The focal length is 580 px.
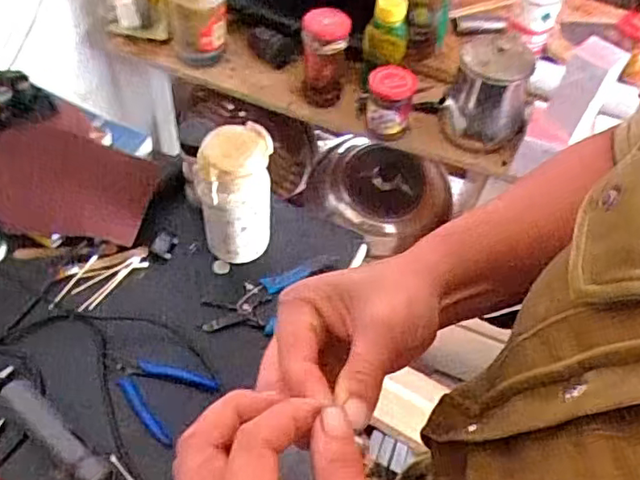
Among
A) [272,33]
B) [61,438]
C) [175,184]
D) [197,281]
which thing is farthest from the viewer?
[272,33]

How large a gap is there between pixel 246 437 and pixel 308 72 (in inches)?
31.38

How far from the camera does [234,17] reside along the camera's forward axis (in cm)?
108.5

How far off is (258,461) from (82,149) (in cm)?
70.3

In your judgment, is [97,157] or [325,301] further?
[97,157]

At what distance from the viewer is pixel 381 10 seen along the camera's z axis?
2.895 feet

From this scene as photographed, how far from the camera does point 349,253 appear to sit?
836 mm

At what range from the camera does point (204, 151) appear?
24.92 inches

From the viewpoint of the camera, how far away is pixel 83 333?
0.689 m

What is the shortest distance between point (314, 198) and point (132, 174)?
24.62 inches

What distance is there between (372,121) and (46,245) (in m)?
0.513

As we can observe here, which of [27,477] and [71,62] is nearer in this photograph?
[27,477]

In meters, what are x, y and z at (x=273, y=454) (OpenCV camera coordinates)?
(-0.018, 0.083, 0.226)

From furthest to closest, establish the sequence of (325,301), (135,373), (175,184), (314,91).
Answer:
(314,91), (175,184), (135,373), (325,301)

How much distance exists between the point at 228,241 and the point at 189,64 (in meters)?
0.459

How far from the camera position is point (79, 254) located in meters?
0.749

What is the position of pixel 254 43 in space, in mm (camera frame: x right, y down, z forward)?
(-124, -373, 1105)

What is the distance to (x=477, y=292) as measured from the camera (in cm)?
34.3

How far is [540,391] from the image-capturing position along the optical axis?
0.798 ft

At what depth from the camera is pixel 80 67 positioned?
1.179 meters

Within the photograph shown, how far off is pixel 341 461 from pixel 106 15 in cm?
107.8

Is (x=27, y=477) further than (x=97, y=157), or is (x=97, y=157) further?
(x=97, y=157)

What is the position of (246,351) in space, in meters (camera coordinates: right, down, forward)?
(-0.085, 0.129, 0.675)
